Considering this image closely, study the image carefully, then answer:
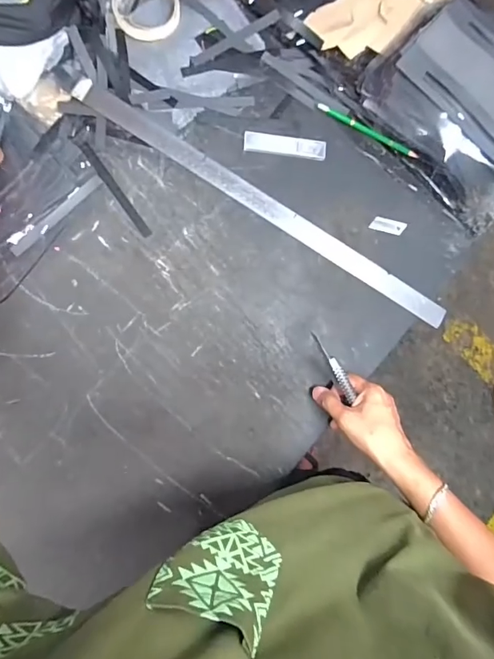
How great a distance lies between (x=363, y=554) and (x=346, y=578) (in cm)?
2.9

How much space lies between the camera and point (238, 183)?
23.25 inches

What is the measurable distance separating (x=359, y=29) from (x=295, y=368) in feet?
1.685

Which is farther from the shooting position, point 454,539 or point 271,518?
point 454,539

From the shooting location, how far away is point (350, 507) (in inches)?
16.88

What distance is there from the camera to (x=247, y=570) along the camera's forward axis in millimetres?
340

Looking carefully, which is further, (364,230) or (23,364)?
(364,230)

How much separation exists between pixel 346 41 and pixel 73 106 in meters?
0.406

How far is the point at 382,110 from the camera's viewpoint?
0.602 m

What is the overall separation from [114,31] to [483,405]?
1667mm

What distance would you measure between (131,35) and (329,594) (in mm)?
678

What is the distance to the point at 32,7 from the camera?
0.488 m

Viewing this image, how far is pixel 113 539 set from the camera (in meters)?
0.555

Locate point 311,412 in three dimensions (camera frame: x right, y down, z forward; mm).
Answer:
(87, 112, 594)

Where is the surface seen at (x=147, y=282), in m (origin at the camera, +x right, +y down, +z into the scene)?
(-0.130, -0.061, 0.568)

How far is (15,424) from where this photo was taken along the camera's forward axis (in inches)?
21.20

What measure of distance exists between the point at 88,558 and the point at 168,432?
185 mm

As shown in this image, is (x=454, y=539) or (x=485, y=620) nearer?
(x=485, y=620)

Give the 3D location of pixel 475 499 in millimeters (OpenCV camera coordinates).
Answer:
(856, 635, 1639)

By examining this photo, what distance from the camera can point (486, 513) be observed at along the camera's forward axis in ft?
5.358

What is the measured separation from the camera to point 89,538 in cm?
54.9

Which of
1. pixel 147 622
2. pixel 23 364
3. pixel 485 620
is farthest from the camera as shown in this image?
pixel 23 364

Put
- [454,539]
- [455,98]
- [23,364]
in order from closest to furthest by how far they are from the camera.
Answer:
[454,539]
[23,364]
[455,98]
